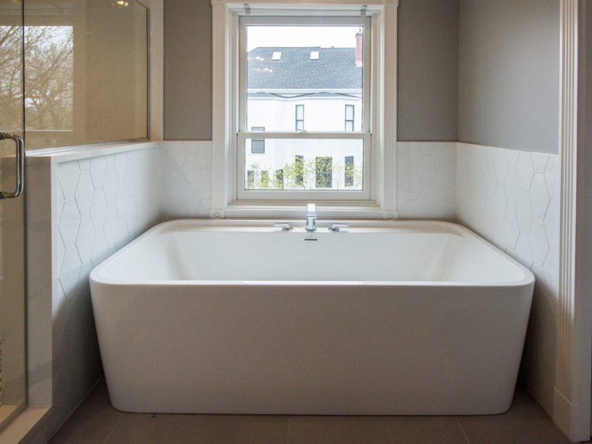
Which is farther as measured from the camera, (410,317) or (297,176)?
(297,176)

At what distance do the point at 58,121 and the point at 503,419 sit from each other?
206cm

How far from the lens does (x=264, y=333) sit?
2.26m

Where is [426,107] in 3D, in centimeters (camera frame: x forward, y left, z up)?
(361, -77, 68)

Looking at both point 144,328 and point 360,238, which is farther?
point 360,238

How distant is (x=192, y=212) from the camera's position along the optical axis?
12.1ft

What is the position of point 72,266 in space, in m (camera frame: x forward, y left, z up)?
(2.35, 0.85, -0.17)

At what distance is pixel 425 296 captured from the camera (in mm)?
2212

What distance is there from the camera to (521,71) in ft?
8.62

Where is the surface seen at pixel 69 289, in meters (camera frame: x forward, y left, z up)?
(2.33, 0.85, -0.26)

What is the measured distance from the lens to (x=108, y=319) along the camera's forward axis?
2266 mm

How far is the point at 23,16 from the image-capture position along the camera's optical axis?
6.79 ft

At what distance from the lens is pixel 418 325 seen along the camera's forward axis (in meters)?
2.24

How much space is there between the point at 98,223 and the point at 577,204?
1.89 m

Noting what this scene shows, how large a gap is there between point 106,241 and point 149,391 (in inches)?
28.3

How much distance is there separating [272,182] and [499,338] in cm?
195

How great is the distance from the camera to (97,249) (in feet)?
8.53

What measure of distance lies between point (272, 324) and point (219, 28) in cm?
201

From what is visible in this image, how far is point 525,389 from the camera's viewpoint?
8.54ft

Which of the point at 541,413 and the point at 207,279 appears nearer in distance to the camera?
the point at 541,413

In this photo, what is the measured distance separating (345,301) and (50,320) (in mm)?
1047
